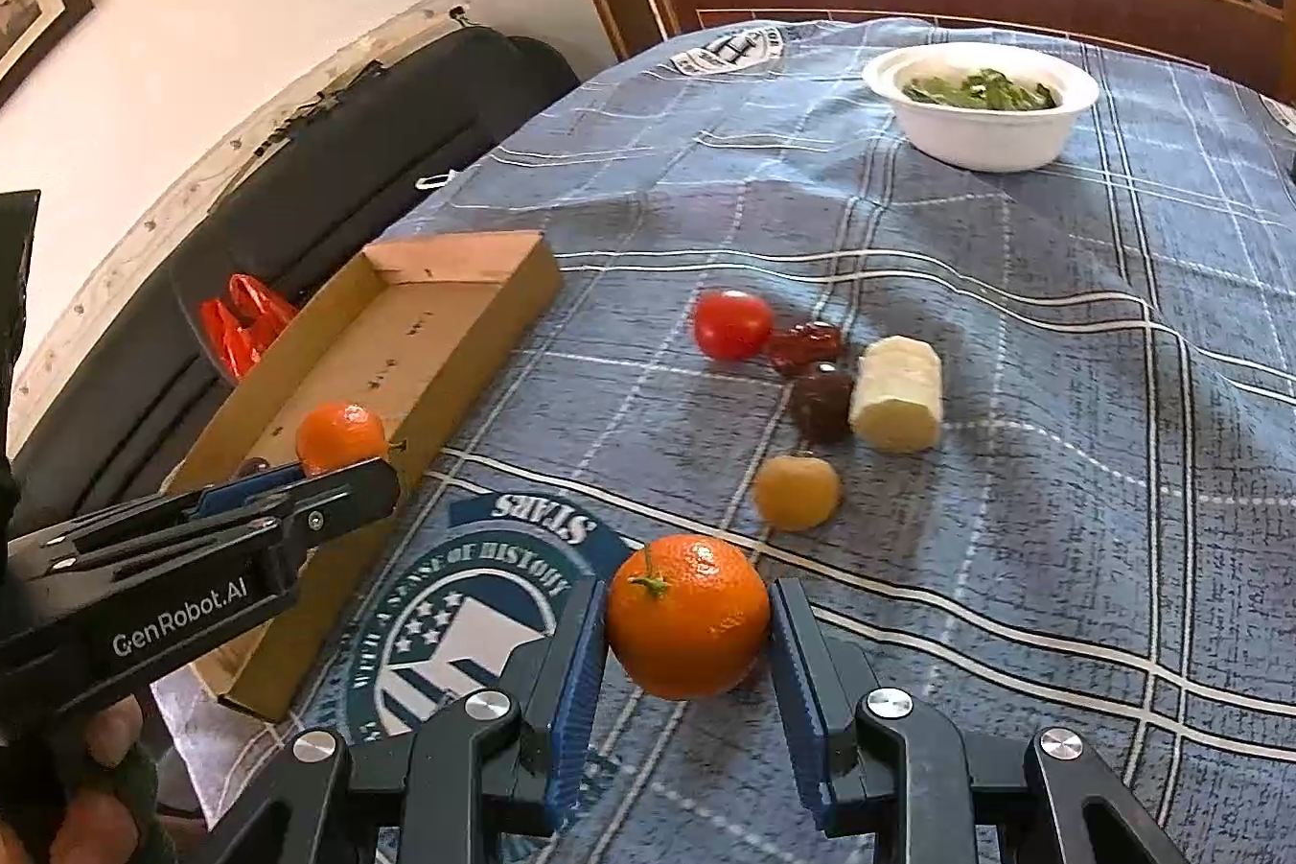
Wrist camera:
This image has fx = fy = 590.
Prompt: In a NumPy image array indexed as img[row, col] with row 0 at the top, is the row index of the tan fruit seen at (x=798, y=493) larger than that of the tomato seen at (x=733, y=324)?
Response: yes

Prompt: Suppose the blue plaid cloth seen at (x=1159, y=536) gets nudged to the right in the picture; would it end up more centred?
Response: no

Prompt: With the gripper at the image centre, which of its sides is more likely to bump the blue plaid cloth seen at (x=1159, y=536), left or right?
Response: right

